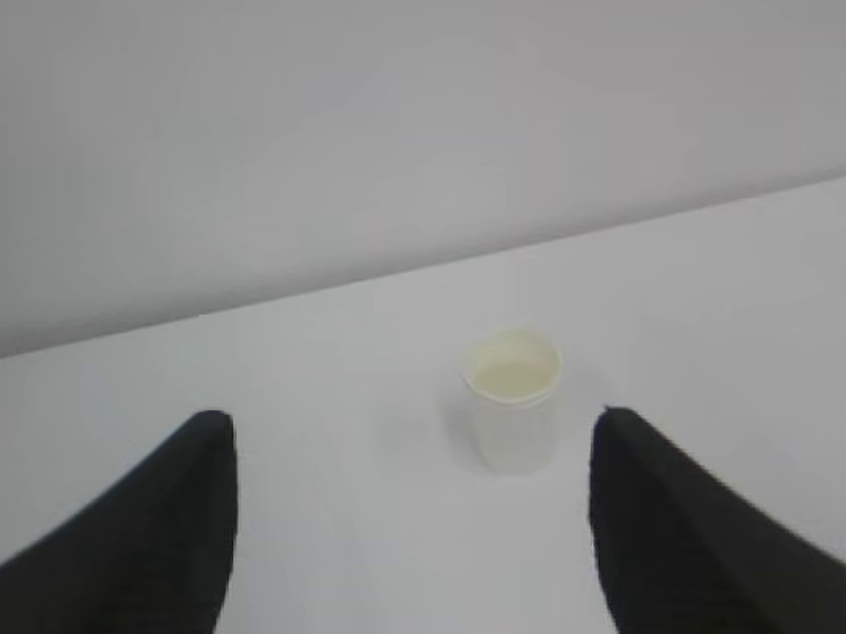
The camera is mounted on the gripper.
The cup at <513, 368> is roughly 5 cm across.
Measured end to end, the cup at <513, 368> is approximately 10 cm.
